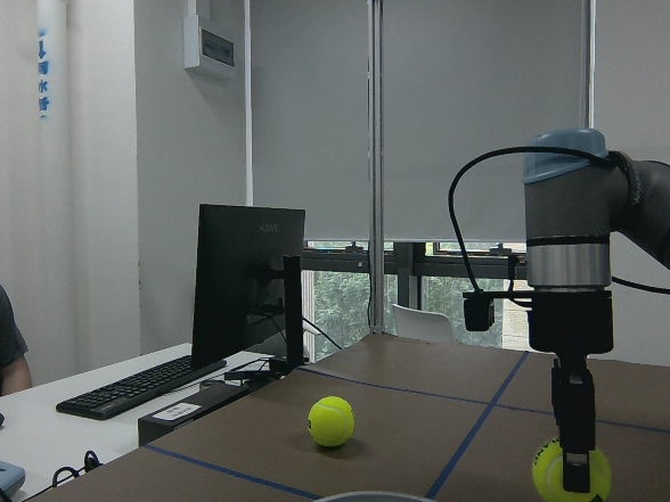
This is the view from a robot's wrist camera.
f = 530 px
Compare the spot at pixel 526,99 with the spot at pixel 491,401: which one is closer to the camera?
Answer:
The spot at pixel 491,401
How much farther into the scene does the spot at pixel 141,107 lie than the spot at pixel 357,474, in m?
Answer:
1.55 meters
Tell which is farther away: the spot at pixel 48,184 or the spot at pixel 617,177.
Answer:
The spot at pixel 48,184
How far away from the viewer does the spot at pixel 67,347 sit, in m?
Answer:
2.35 meters
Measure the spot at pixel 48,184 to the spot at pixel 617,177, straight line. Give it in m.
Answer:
2.31 meters
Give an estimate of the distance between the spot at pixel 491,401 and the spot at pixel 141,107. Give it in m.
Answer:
1.89 meters
